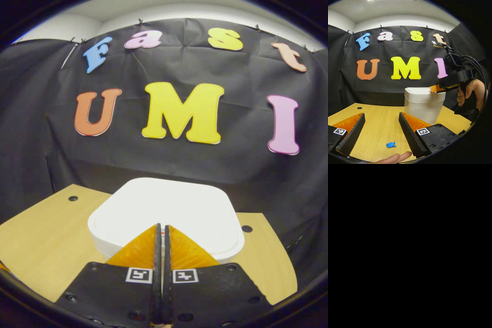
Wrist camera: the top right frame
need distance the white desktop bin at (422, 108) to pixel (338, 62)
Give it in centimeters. 121.2 centimeters
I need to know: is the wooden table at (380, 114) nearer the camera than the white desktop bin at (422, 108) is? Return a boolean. false
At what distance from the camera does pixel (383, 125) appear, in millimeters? 340 millimeters
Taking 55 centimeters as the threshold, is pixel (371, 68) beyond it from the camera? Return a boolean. true
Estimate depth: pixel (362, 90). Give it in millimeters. 681 millimeters
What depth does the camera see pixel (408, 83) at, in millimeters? 842 millimeters
